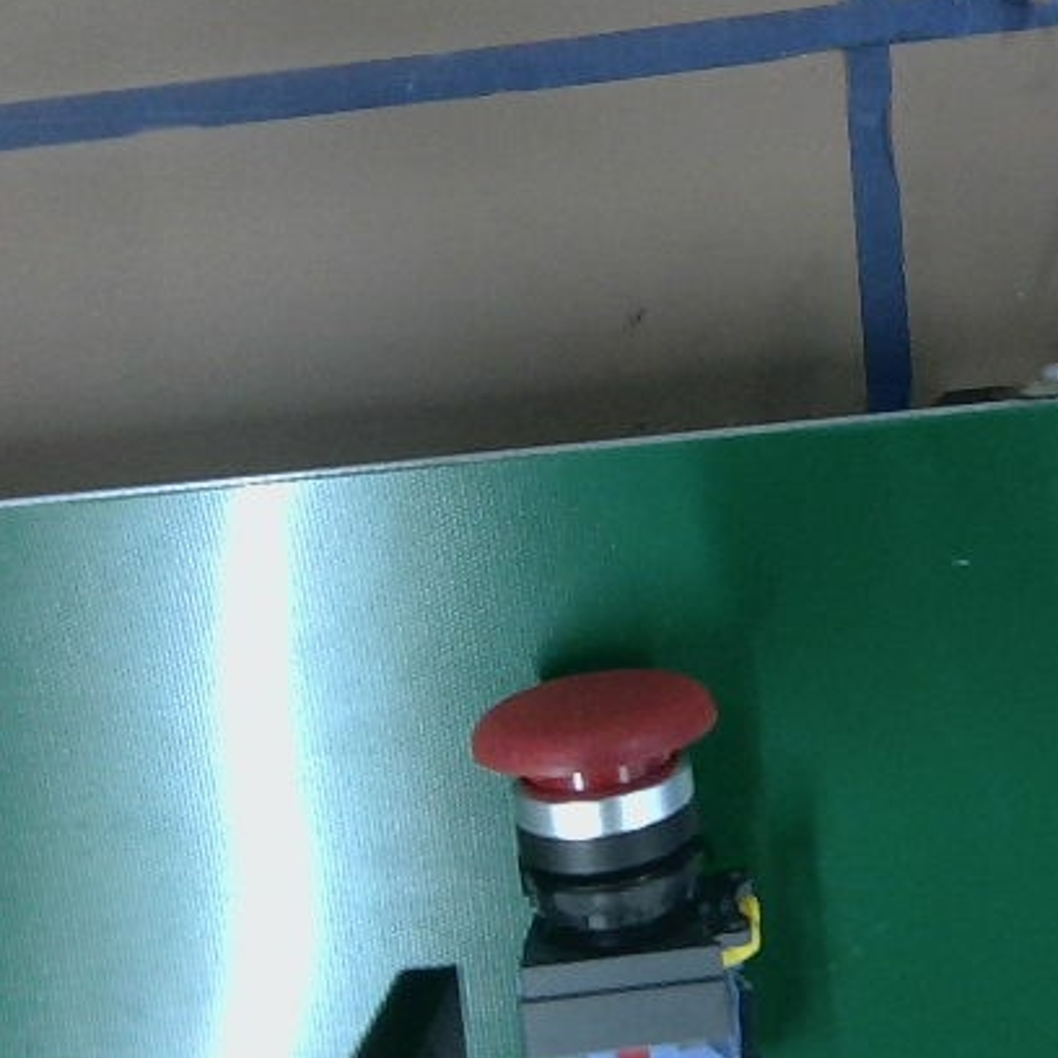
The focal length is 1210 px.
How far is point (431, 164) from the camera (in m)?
0.27
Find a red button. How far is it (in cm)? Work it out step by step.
Pixel: (584, 735)
Opposite edges: (472, 747), (714, 720)
Size in pixels = sqrt((714 - 472)**2 + (747 - 720)**2) = 244 px
Real size ~ 3.8 cm
Depth = focal length * real size / size in pixels = 1210 * 3.8 / 244 = 18.8 cm
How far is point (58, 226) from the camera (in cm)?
27.3
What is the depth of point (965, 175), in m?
0.26
